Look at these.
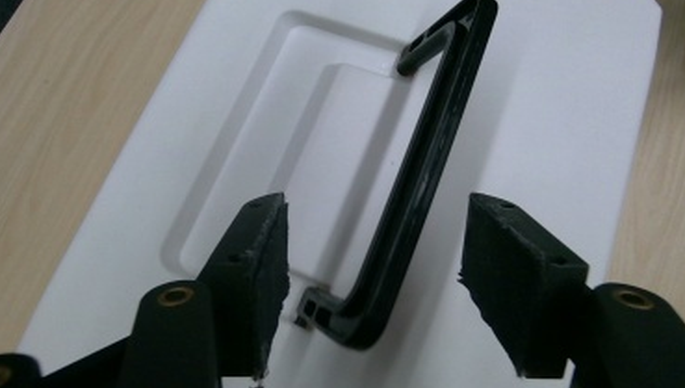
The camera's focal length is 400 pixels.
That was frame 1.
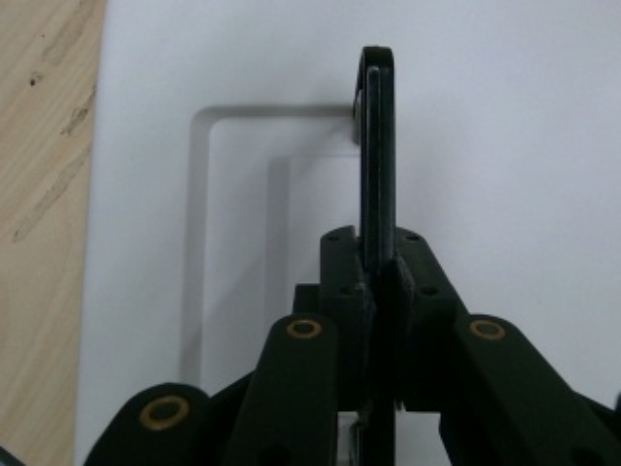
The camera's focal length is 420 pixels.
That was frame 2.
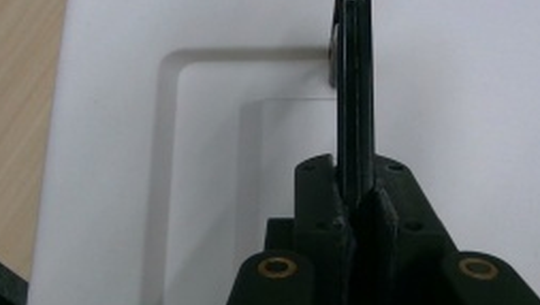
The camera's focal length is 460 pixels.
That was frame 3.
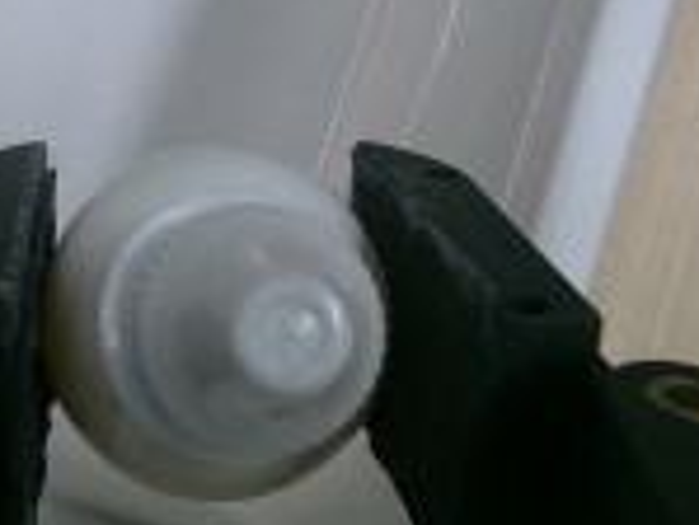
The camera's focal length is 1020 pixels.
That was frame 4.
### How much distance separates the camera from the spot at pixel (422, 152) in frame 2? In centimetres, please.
Approx. 15.7 cm.

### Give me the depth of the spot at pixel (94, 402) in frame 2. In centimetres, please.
Approx. 15.8 cm.

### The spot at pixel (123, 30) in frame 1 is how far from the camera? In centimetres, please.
Approx. 33.9 cm.

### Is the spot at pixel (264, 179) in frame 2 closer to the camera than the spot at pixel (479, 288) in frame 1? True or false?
False.

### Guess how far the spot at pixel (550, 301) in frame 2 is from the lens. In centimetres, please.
Approx. 15.0 cm.

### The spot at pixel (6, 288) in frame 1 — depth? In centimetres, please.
Approx. 28.7 cm.

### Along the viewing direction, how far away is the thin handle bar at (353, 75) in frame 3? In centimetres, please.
Approx. 10.6 cm.

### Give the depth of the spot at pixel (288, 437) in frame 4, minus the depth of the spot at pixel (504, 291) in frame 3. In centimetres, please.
2.2 cm.

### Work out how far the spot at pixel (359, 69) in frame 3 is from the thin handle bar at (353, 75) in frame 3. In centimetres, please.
Approx. 0.2 cm.

